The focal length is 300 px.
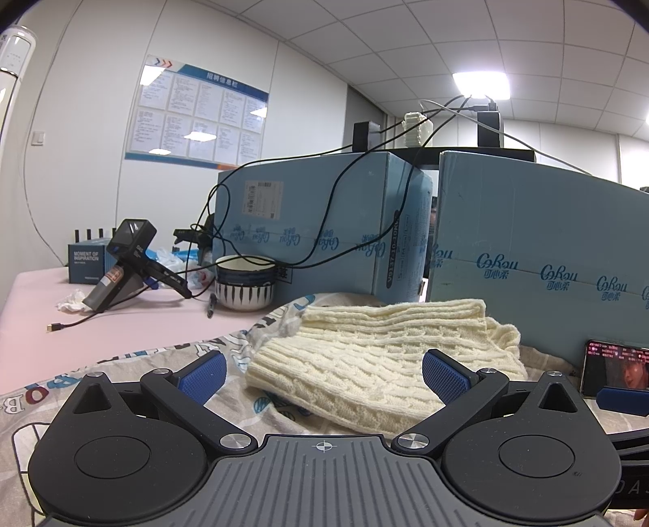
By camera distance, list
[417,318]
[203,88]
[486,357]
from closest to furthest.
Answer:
[486,357] < [417,318] < [203,88]

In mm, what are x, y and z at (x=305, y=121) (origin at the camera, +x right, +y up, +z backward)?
(-211, 1574, -2737)

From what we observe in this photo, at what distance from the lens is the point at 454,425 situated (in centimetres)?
6.6

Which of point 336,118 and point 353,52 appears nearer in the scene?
point 353,52

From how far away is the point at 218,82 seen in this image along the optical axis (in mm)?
1891

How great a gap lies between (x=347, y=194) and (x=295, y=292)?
193 millimetres

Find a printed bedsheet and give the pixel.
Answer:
[121,365]

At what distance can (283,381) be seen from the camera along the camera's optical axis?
0.737 ft

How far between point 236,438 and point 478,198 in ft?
1.195

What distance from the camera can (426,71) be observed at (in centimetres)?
252.9

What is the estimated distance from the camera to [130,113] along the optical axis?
4.719 feet

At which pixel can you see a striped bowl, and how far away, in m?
[245,288], 0.486 m

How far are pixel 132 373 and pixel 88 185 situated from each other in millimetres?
1800

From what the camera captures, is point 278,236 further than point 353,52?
No

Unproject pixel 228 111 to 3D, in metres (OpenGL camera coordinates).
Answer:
(-0.770, 1.324, -2.049)

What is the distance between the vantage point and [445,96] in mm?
3014

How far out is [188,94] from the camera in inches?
68.10

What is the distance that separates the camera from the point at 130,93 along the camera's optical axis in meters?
1.387

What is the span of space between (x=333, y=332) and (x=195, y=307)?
298 millimetres

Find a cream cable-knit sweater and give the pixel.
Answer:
(377, 353)
